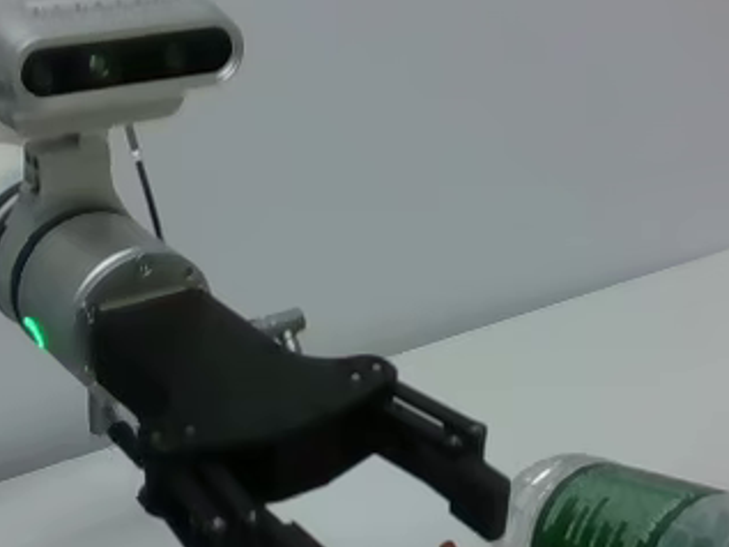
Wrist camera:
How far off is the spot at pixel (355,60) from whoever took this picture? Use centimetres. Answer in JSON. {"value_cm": 86.8}
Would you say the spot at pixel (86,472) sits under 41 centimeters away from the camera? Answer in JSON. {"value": false}
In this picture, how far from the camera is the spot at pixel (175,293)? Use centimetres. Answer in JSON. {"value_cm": 45.5}
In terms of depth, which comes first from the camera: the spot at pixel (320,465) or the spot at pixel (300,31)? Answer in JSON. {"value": "spot at pixel (320,465)"}
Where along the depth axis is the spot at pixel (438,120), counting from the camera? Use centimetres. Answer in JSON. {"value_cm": 88.9}
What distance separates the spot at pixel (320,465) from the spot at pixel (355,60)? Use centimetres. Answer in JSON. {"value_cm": 50.0}
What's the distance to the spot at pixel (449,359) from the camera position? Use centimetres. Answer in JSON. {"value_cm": 84.5}
